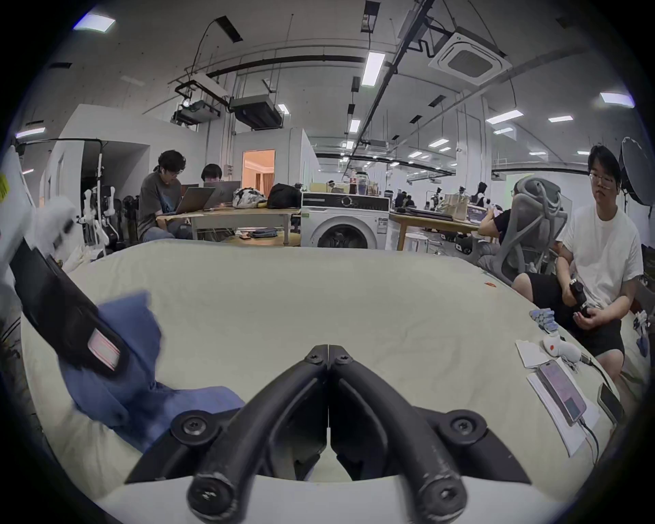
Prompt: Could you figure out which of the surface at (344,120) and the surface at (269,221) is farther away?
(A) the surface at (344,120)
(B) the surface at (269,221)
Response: A

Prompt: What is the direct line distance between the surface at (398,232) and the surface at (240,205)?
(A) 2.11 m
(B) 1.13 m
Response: B

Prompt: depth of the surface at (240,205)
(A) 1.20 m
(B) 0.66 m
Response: A

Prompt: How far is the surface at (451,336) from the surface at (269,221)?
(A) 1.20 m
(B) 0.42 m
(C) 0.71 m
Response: A

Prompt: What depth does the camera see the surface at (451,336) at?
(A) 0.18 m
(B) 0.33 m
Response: B

